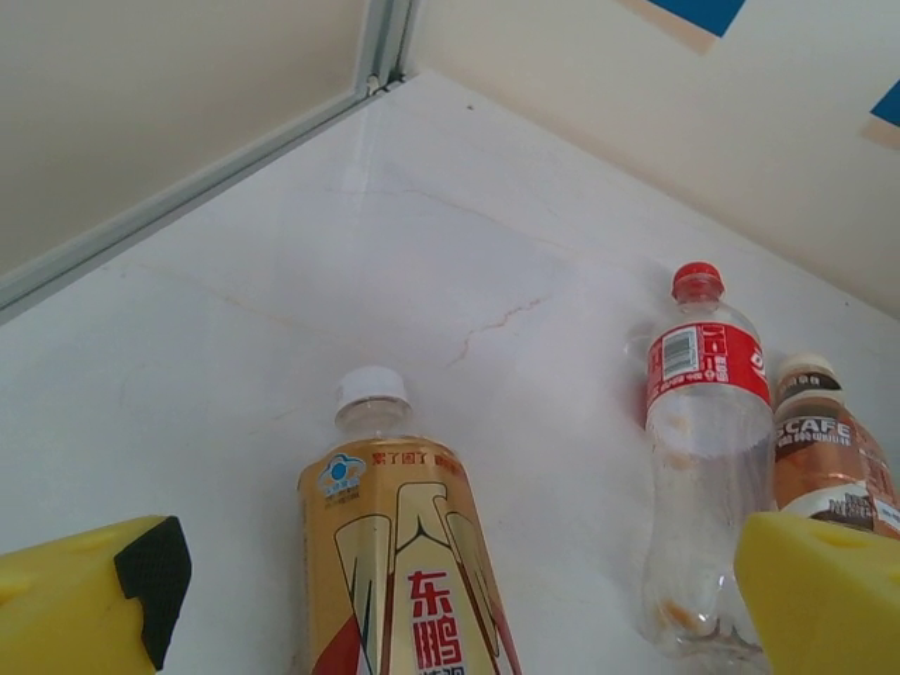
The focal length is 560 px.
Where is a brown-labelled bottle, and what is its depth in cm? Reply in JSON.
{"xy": [823, 450], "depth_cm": 27.5}
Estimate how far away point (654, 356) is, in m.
0.32
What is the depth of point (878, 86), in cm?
40.2
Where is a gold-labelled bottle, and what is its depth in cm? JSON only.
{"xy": [401, 540], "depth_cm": 17.3}
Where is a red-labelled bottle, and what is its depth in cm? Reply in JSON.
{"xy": [699, 422], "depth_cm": 26.5}
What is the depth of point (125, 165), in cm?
34.1
